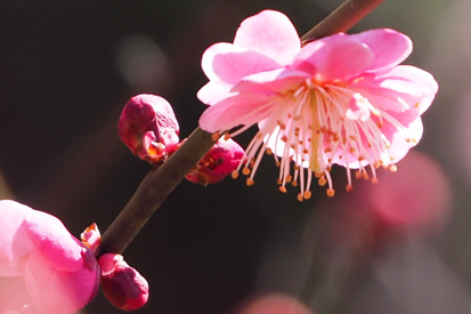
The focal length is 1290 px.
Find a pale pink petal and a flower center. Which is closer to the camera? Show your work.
Pale pink petal: at (333, 58), depth ≈ 12.1 cm
Flower center: at (321, 135), depth ≈ 14.9 cm
Compare the depths: 12.1 < 14.9
Answer: pale pink petal
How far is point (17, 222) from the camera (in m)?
0.116
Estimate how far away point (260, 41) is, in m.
0.125
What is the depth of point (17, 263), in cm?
11.7
